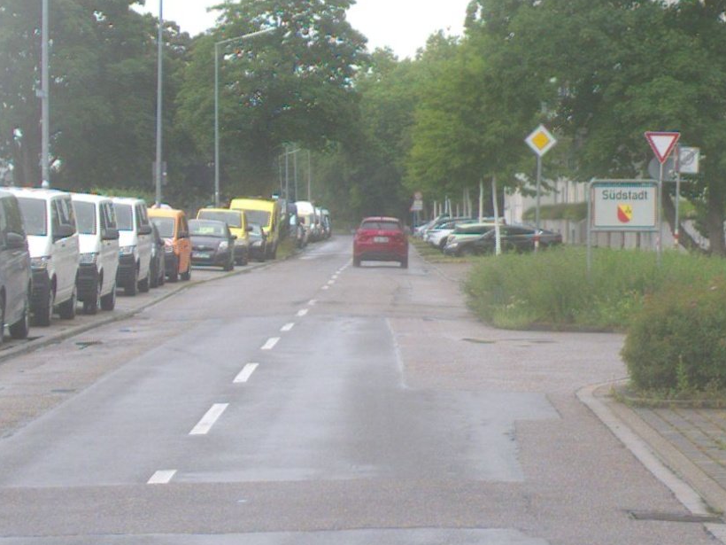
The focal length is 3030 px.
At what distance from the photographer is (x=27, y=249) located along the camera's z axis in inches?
1429

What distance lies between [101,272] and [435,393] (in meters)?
22.2

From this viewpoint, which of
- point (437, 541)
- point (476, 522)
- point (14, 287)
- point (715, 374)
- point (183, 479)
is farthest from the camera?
point (14, 287)

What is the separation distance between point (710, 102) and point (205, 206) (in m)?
13.9

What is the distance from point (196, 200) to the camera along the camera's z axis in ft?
244

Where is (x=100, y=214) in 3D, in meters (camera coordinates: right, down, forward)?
(-4.08, -0.90, 47.29)

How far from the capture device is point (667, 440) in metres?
21.3

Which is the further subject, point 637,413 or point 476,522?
point 637,413

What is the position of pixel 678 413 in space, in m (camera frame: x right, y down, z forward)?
(2.38, 1.06, 22.84)

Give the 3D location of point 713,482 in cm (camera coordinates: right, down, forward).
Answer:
(205, 122, 1777)

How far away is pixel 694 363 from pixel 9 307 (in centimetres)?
1343

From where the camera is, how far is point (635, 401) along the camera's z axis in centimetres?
2461

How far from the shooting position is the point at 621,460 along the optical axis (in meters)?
19.0

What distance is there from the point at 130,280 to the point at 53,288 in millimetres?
10987

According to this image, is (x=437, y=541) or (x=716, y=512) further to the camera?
(x=716, y=512)

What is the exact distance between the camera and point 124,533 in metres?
14.2

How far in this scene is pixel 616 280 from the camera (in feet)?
140

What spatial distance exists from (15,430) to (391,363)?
26.7ft

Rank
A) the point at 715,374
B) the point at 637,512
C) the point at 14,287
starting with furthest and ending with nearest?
the point at 14,287, the point at 715,374, the point at 637,512

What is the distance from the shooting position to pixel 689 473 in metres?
18.4

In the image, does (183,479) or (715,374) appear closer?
(183,479)

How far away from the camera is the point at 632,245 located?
4935 cm

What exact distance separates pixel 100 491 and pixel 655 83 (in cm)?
6377
